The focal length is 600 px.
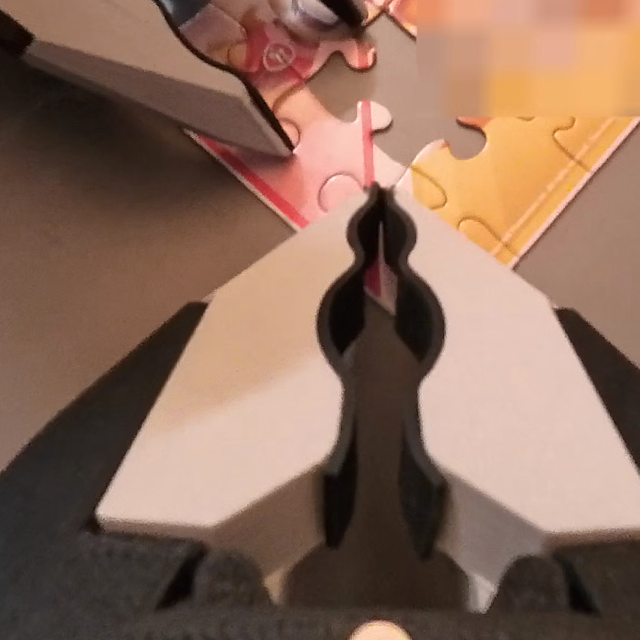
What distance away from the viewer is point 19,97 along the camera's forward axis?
6.94 inches

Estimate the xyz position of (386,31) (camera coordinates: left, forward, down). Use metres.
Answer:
(-0.020, 0.167, -0.086)

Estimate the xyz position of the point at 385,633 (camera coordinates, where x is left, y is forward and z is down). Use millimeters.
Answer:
(-6, 56, 26)

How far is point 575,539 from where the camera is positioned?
0.211 ft

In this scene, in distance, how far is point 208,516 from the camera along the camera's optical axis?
7.0 centimetres

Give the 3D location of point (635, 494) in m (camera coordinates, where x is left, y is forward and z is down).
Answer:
(-0.036, 0.067, 0.019)

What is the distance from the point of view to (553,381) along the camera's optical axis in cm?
8.0

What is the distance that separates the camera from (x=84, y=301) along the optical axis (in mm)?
165

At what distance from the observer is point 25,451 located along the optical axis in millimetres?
79

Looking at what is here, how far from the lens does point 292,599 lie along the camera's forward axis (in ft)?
0.485

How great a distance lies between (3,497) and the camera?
0.074 meters

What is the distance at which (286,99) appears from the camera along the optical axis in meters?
0.167

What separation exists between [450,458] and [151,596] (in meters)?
0.034
